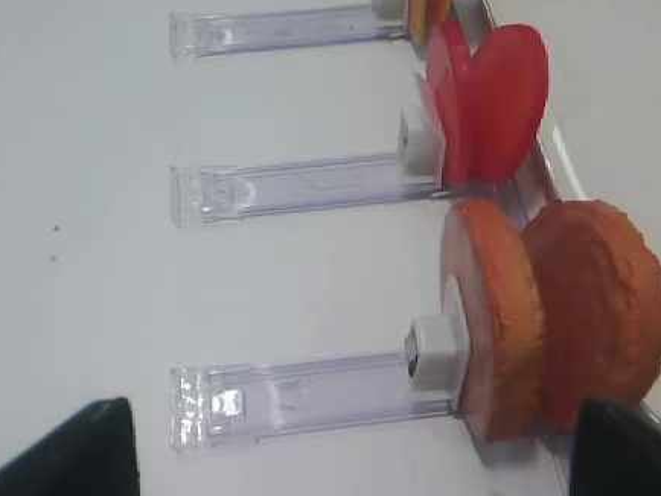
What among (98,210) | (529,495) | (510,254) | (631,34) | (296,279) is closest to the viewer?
(510,254)

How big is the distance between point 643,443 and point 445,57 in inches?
11.91

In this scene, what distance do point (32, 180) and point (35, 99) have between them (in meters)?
0.066

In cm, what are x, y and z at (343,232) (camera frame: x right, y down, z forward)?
(0.7, -0.9, 39.7)

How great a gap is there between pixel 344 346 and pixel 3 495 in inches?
10.75

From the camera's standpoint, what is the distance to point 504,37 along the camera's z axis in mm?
375

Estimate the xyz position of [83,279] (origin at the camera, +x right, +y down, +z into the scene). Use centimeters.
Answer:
(-12.5, 1.6, 38.2)

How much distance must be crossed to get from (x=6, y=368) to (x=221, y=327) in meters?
0.100

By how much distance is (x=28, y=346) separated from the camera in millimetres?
360

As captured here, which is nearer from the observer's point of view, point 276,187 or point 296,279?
point 296,279

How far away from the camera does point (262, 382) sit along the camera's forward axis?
34.5cm

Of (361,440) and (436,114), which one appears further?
(436,114)

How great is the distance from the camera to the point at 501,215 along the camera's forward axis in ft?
0.932

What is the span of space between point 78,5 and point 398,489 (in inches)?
15.26

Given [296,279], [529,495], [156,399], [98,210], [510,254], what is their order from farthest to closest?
[98,210] > [296,279] > [156,399] > [529,495] > [510,254]

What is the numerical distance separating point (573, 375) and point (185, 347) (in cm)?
17.8

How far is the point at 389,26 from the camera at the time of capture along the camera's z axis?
492 millimetres

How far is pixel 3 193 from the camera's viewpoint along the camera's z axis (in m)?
0.417

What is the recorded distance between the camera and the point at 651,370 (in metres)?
0.258

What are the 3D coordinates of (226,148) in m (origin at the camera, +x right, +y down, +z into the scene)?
(-0.060, -0.058, 0.433)

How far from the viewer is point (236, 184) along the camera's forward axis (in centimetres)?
41.7

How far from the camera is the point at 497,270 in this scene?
0.858 feet

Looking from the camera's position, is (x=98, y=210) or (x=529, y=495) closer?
(x=529, y=495)
